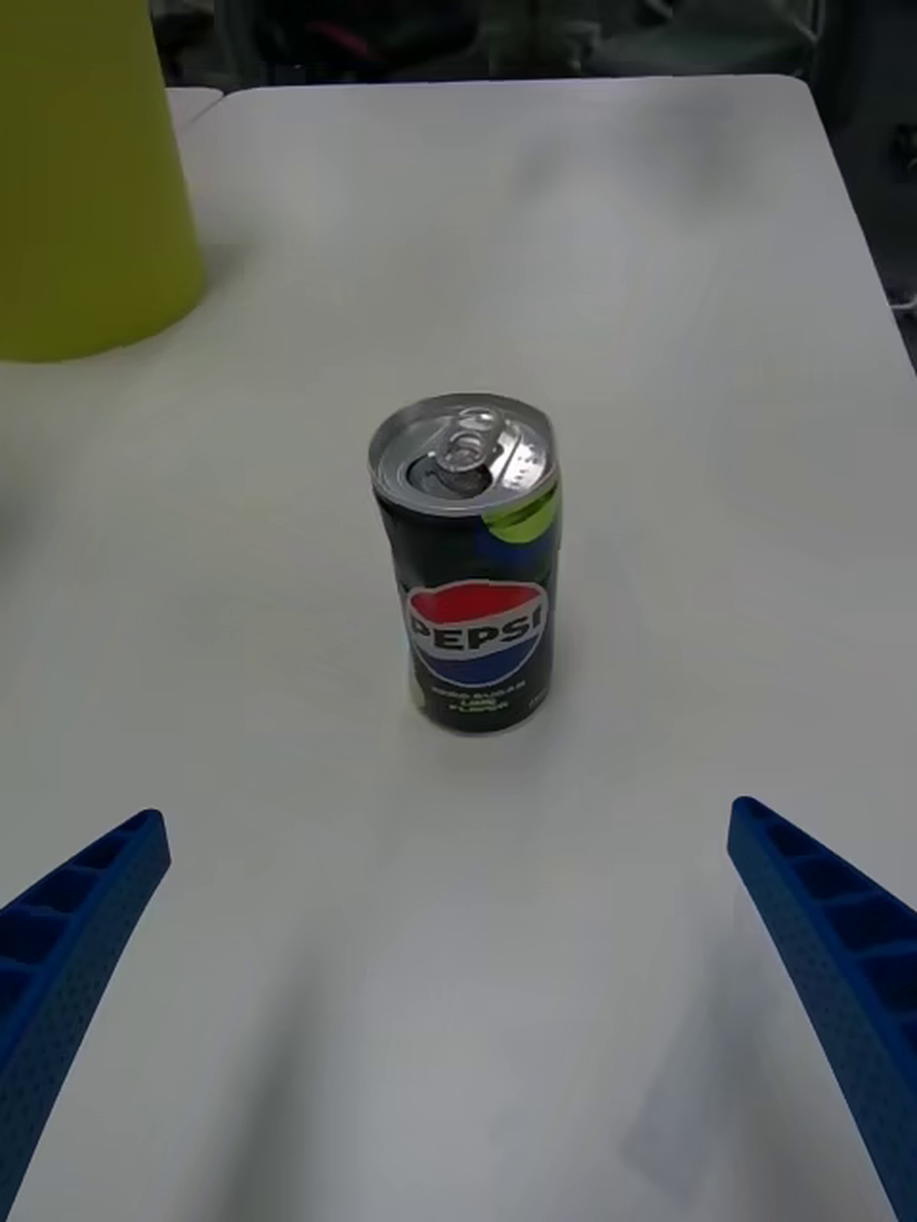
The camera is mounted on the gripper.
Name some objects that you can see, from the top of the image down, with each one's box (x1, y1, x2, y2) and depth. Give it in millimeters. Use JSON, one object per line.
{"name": "yellow-green container", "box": [0, 0, 204, 361], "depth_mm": 417}
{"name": "black Pepsi can", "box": [369, 393, 562, 733], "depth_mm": 194}

